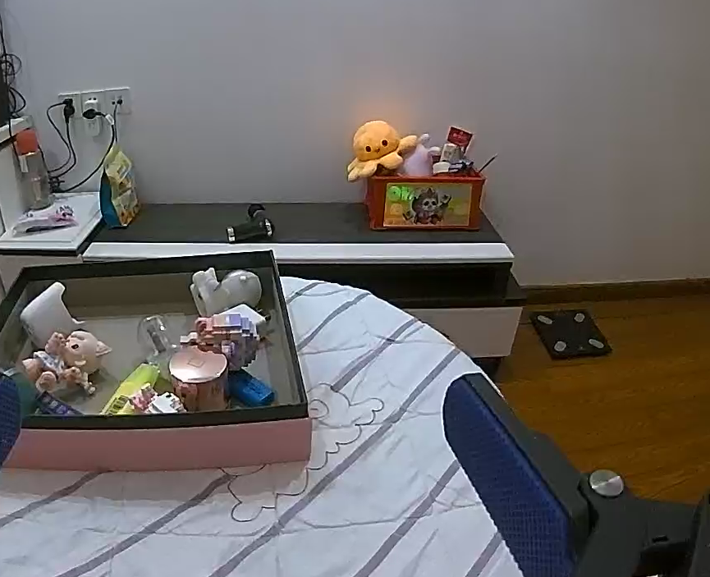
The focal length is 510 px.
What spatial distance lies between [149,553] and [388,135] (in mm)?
1236

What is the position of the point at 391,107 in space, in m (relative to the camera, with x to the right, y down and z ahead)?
(0.124, -0.533, 1.458)

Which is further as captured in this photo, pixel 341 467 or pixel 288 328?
pixel 288 328

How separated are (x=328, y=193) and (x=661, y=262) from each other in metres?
1.424

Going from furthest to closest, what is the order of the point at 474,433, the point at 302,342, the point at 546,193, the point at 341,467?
the point at 546,193 > the point at 302,342 > the point at 341,467 > the point at 474,433

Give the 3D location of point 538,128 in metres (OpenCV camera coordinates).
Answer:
(0.622, -0.493, 1.529)

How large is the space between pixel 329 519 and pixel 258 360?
181 millimetres

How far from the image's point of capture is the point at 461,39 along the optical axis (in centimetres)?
136.9

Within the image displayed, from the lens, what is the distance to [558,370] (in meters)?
1.533

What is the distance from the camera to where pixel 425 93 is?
144.6cm

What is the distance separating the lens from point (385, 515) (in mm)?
324

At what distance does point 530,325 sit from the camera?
5.694 feet

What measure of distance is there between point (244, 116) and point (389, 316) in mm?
1106

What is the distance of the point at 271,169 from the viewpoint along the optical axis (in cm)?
151.7

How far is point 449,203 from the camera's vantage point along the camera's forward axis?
1401mm

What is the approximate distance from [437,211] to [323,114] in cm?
44.2

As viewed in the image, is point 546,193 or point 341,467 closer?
point 341,467

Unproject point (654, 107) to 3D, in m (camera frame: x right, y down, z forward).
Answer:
(1.128, -0.586, 1.517)

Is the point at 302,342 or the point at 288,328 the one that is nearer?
the point at 288,328

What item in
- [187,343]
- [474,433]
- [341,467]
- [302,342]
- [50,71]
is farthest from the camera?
[50,71]

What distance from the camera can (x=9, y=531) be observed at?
263 millimetres

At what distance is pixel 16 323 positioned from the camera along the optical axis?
1.409 ft

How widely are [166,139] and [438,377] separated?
129.5cm
